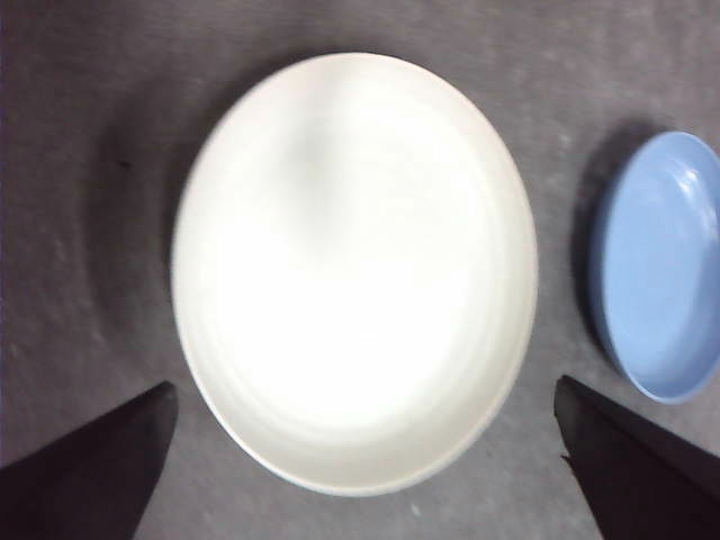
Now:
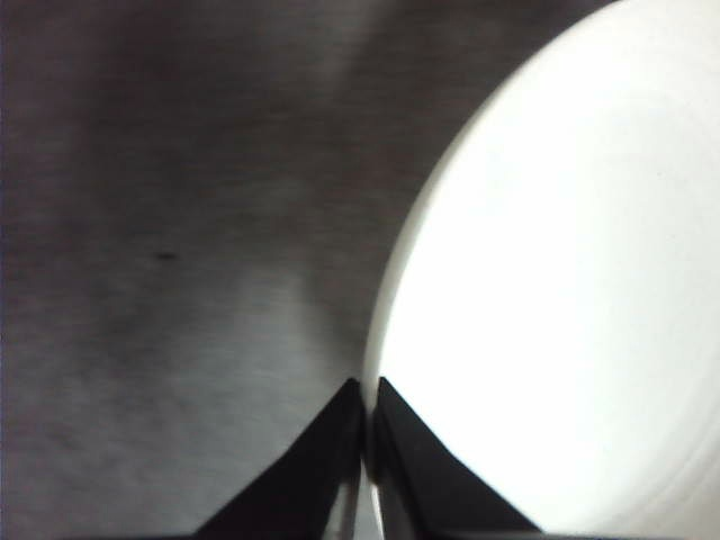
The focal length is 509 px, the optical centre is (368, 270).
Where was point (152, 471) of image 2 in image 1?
[111, 332]
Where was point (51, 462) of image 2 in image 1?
[35, 310]
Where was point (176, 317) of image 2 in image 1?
[134, 214]
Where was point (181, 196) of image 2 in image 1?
[142, 129]
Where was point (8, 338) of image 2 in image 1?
[17, 209]
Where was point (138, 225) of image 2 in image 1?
[112, 145]
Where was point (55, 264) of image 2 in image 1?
[54, 163]
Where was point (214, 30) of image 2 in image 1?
[168, 30]
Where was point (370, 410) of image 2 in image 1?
on the gripper
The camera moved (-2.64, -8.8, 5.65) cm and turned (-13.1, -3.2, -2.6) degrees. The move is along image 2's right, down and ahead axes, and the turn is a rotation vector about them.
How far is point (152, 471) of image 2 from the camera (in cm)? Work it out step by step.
In image 1: (111, 332)
Lens distortion: small
With the camera's turn undone = (111, 332) rotated by (13.1, 3.2, 2.6) degrees = (146, 204)
Shift in y = 204 - 471 = -267 px
Pixels from centre = 204 - 270 = -66 px
Depth = (focal length * move down - pixels from centre * move ahead) / shift = (509 * (-8.8) - (-66) * 5.65) / (-267) = (-4479.2 - (-372.9)) / (-267) = -4106.3 / (-267) = 15.4 cm
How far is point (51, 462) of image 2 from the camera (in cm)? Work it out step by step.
In image 1: (35, 310)
Lens distortion: small
With the camera's turn undone = (35, 310) rotated by (13.1, 3.2, 2.6) degrees = (72, 179)
Shift in y = 179 - 462 = -283 px
Pixels from centre = 179 - 270 = -91 px
Depth = (focal length * move down - pixels from centre * move ahead) / shift = (509 * (-8.8) - (-91) * 5.65) / (-283) = (-4479.2 - (-514.15)) / (-283) = -3965.05 / (-283) = 14.0 cm
